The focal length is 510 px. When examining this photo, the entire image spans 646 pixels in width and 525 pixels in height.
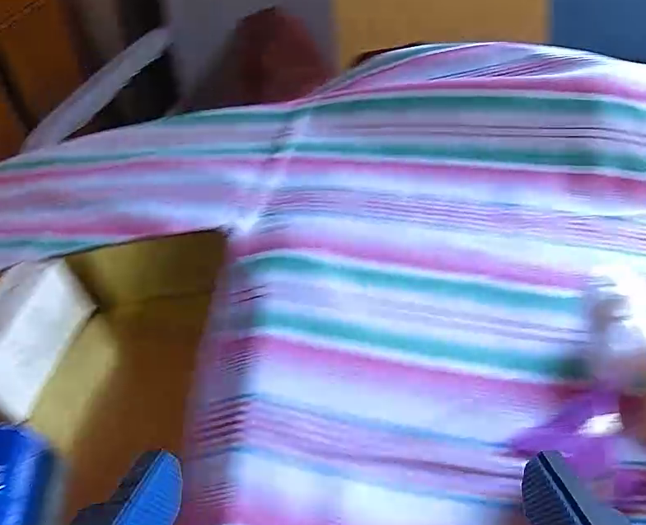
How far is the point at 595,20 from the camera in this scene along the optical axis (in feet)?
2.27

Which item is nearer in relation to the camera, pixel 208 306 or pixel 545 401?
pixel 545 401

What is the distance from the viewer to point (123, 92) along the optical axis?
1.06 metres

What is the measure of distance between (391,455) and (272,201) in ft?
0.74

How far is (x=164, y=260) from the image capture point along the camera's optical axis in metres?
0.31

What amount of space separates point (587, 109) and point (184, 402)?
1.163 feet

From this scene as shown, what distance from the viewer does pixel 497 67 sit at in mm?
409

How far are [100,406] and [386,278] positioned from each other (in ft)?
0.64

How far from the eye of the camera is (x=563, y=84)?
35.7 centimetres

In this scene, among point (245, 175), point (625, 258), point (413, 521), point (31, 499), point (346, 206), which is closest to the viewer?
point (413, 521)

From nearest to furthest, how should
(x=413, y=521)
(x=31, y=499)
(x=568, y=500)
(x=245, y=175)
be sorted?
1. (x=568, y=500)
2. (x=413, y=521)
3. (x=31, y=499)
4. (x=245, y=175)

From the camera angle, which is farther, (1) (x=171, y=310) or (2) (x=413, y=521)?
(1) (x=171, y=310)

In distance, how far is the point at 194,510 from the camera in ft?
0.73

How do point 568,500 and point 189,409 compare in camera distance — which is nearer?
point 568,500

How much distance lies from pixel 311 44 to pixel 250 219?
0.60 m

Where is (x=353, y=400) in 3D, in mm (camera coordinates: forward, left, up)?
(256, -15, -71)

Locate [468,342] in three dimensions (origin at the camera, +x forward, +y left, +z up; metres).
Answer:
(0.269, -0.080, -0.043)

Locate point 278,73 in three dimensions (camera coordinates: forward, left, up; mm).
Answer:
(812, 76, 319)

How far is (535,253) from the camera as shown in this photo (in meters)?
0.30

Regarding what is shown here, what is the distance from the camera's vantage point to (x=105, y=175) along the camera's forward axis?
0.49 meters

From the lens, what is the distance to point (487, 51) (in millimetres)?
432

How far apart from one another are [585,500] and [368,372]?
7.37 inches

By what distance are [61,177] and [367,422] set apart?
466mm
